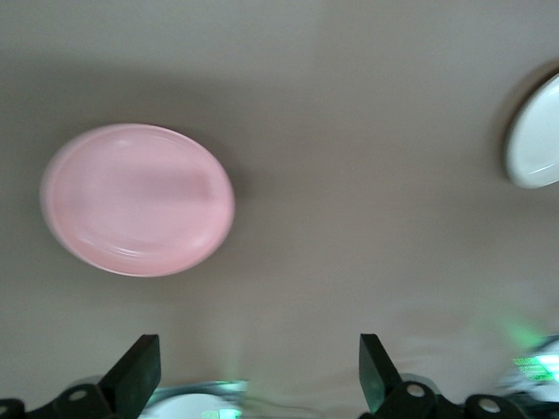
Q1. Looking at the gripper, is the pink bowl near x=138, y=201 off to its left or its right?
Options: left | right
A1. left

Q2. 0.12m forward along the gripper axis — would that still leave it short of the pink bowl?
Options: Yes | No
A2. Yes

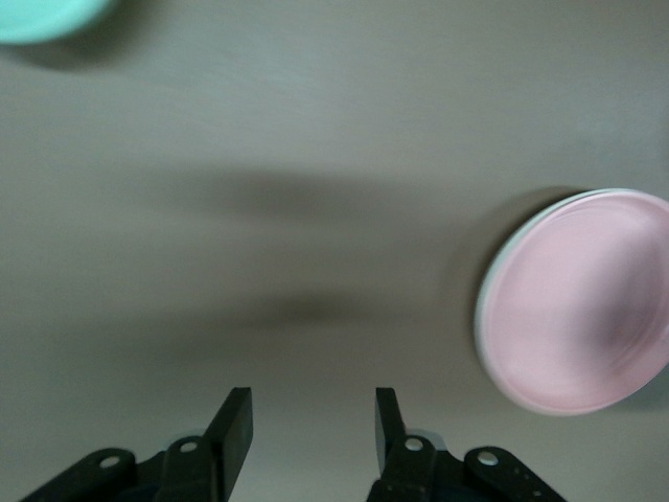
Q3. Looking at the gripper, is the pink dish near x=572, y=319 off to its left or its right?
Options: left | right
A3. right

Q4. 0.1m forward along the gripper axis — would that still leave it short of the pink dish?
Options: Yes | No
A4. Yes

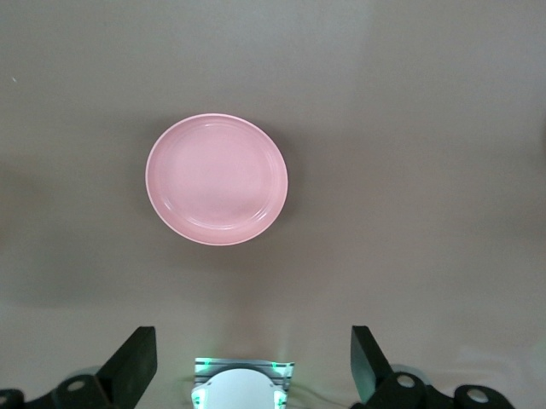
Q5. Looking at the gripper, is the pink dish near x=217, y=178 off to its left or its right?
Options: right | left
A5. left

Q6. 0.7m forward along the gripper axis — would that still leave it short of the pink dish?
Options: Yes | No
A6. No

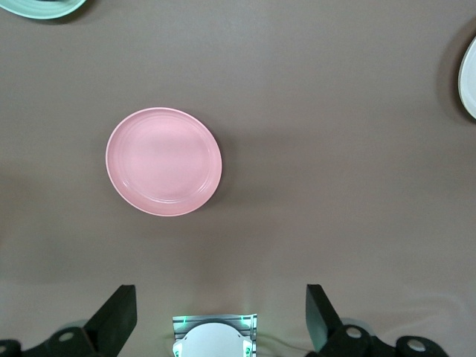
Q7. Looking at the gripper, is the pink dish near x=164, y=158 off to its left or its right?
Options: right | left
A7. left

